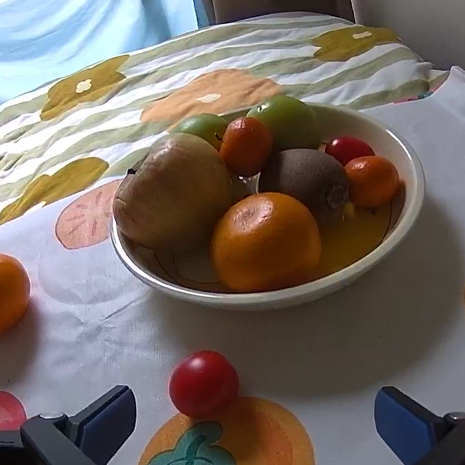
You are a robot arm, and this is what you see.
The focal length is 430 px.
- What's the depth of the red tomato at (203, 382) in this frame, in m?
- 0.192 metres
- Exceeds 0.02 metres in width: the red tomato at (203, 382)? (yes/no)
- Yes
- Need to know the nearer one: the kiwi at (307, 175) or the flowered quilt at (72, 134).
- The kiwi
